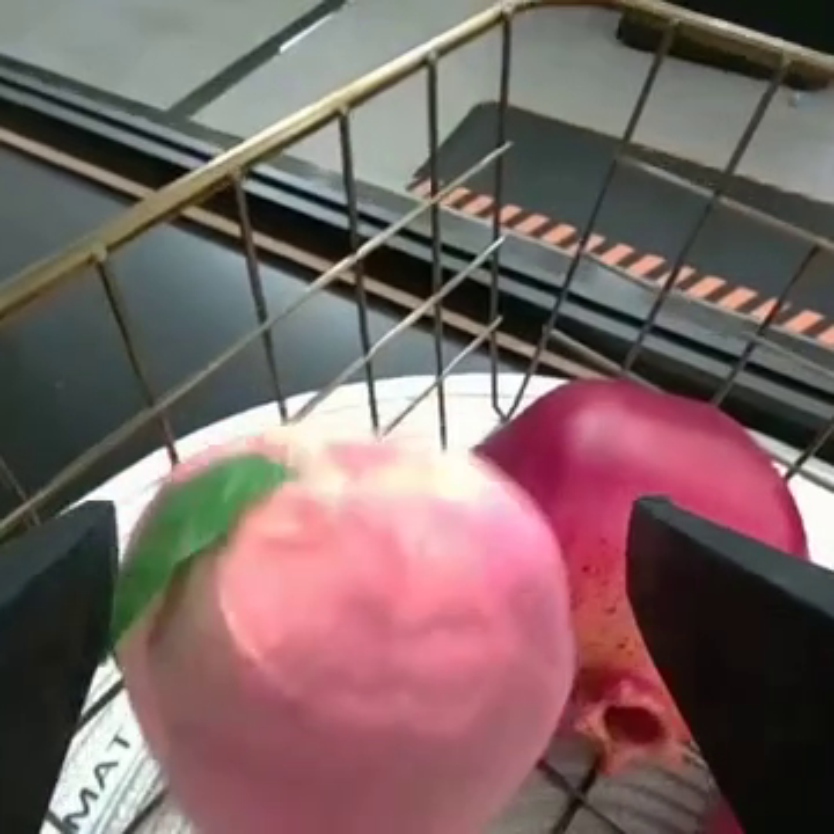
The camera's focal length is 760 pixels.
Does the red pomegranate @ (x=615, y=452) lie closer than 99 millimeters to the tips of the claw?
Yep

